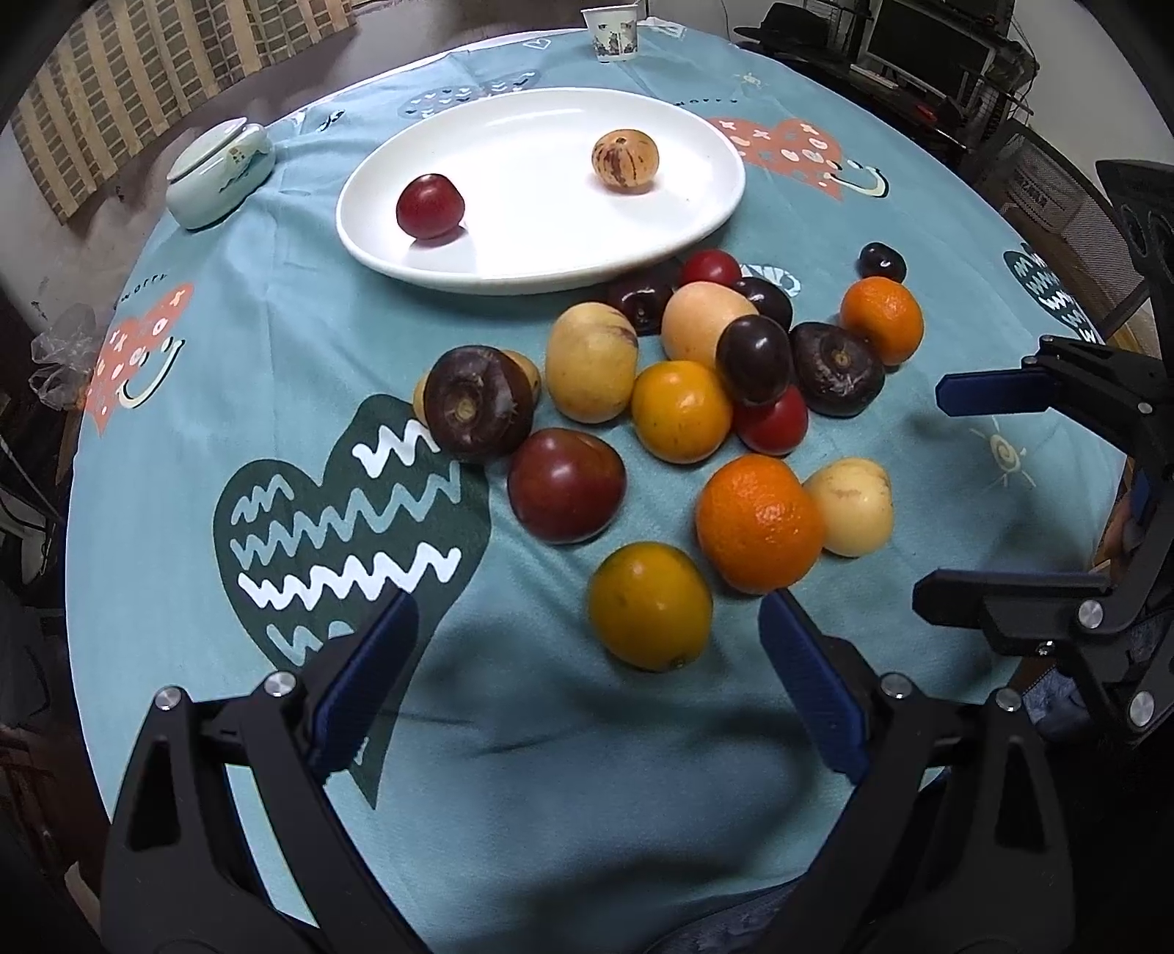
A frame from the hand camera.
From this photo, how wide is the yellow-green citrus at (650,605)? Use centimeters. 3.8
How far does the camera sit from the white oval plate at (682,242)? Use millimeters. 184
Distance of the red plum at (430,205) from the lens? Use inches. 7.9
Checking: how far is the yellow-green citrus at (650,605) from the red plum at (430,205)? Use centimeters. 21.9
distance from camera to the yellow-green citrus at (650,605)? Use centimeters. 12.1
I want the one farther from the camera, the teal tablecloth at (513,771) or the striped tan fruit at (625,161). striped tan fruit
